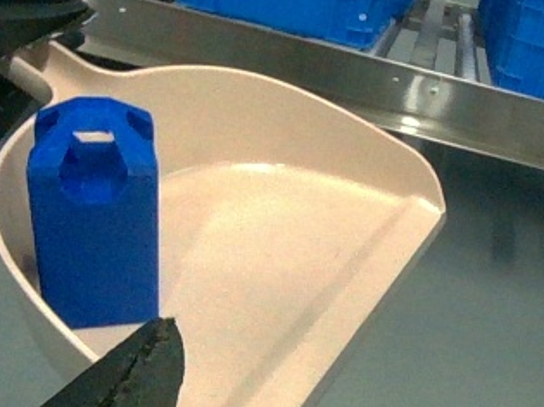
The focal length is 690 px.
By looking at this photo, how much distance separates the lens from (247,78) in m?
0.40

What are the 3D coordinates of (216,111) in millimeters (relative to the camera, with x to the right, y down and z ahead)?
(-30, -52, 399)

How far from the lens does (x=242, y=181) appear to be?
404 mm

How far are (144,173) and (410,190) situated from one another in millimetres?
183

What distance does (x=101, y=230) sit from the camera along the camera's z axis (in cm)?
27.7

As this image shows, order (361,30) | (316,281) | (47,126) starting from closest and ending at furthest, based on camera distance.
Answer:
(47,126) < (316,281) < (361,30)

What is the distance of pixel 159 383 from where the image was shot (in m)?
0.12

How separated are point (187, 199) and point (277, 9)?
73.7cm

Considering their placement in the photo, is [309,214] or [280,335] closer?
[280,335]

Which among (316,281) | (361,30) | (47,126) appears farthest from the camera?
(361,30)

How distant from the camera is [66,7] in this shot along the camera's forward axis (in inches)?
15.43

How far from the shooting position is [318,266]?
1.171 feet

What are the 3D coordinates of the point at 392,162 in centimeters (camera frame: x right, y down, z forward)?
(7.1, -2.4, 40.6)

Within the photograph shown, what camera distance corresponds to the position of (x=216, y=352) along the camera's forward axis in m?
0.30

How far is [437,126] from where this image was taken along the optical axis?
0.97 m

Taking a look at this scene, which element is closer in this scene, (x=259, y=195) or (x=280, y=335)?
(x=280, y=335)

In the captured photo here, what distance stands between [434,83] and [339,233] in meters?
0.63

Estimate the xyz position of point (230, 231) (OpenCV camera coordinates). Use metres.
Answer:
(-0.021, 0.015, 0.370)

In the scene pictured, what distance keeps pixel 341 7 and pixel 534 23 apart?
0.934 ft

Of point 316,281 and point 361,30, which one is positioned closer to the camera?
point 316,281

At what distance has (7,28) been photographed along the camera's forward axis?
0.35 metres

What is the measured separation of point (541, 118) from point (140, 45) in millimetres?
581

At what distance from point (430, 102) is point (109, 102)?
0.74 m
